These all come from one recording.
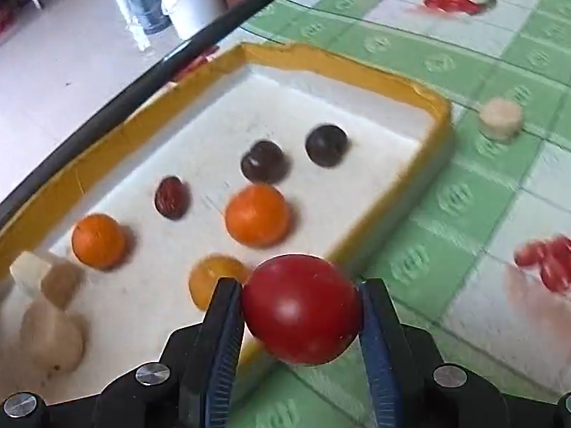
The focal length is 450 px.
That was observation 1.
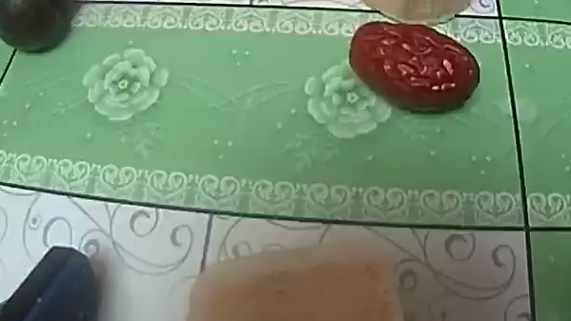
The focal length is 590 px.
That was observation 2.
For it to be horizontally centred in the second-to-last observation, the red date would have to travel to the right.
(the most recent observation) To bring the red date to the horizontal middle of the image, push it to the left.
